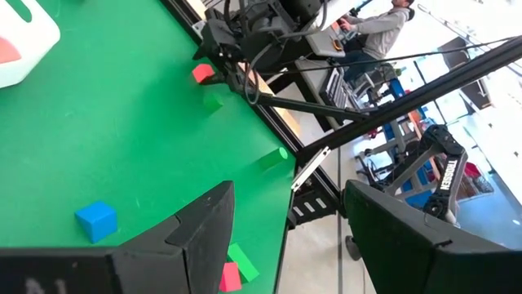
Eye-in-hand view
Horizontally speaking, is the blue block at (96, 216) between the pink-red block at (231, 278) and the right edge of the image?

no

Nudge the blue block at (96, 216) a little rightward in the picture: are the pink-red block at (231, 278) and the blue block at (96, 216) then further apart or closer together?

closer together

To make more packing room between the gripper and the green block at (236, 256), which direction should the green block at (236, 256) be pushed, as seen from the camera, right or left?

left

To make 'the green block at (236, 256) is ___ the camera than the blue block at (96, 216)' false, which would you put in the blank, farther from or closer to?

closer to

Would a depth camera at this viewpoint give the blue block at (96, 216) a greater depth reading than the green block at (236, 256)?

no

